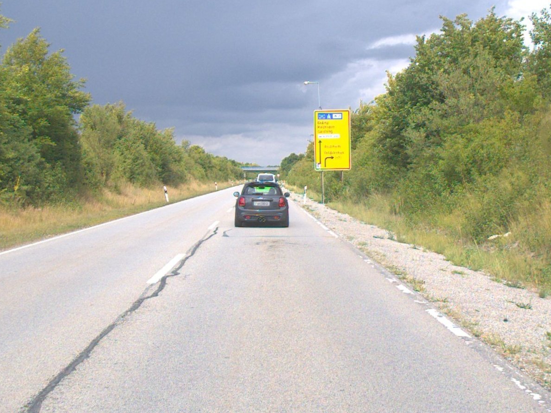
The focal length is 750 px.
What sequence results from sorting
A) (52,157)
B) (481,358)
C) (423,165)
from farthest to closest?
(52,157) > (423,165) > (481,358)

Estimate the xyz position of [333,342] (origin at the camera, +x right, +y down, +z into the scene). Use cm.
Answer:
(55, 121, 704)

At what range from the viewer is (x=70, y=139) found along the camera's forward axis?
1527 inches

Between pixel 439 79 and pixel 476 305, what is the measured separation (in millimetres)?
20279

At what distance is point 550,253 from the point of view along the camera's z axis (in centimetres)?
1479

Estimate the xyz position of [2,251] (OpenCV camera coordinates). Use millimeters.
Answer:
(-5702, 892, 15676)

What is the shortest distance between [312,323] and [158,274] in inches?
175

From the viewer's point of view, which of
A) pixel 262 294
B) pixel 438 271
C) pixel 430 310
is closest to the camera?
pixel 430 310

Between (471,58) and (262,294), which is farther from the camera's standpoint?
(471,58)

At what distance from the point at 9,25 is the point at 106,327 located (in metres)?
23.8

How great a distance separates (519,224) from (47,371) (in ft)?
44.4

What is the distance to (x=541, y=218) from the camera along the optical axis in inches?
689

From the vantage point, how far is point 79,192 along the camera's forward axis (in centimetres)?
3925

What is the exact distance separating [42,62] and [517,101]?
21.7 meters

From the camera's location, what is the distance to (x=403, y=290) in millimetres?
10344

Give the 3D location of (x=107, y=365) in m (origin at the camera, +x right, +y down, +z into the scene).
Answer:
(-1.38, 1.24, 6.19)

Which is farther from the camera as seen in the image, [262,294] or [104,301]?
[262,294]

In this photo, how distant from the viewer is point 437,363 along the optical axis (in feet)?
20.8

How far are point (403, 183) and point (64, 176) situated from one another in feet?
50.7

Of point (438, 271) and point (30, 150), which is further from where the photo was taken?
point (30, 150)

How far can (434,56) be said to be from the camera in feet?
109

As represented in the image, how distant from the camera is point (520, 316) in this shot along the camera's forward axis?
8.94 metres

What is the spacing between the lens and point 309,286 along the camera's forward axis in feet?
34.9
